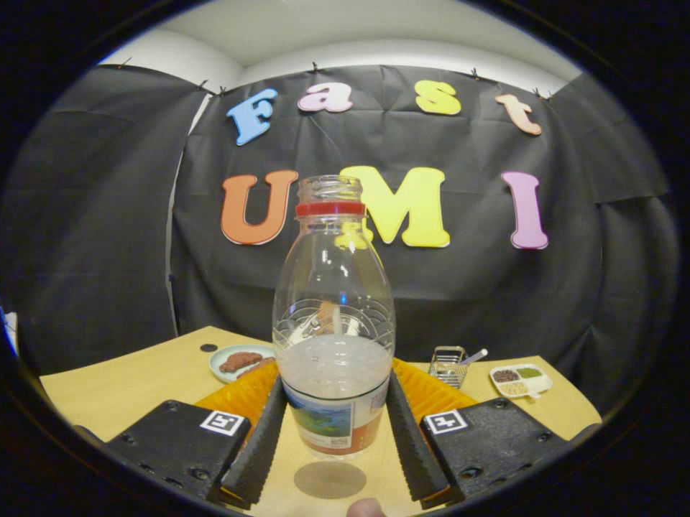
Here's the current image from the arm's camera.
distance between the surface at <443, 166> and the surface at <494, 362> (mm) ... 702
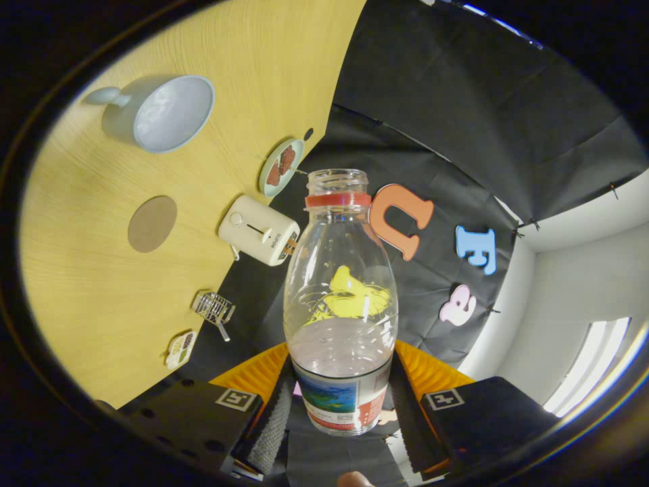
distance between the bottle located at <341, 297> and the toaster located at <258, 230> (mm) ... 434
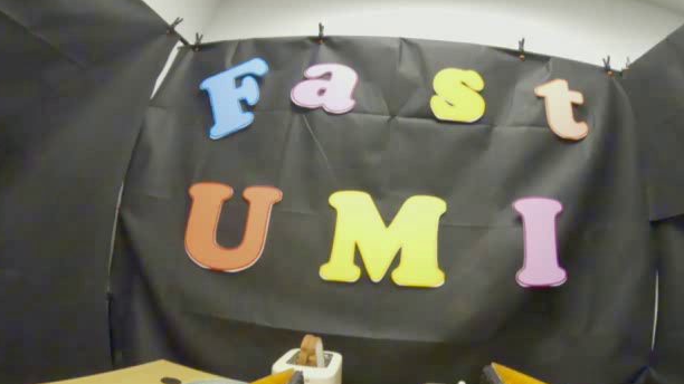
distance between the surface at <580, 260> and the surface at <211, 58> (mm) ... 1757
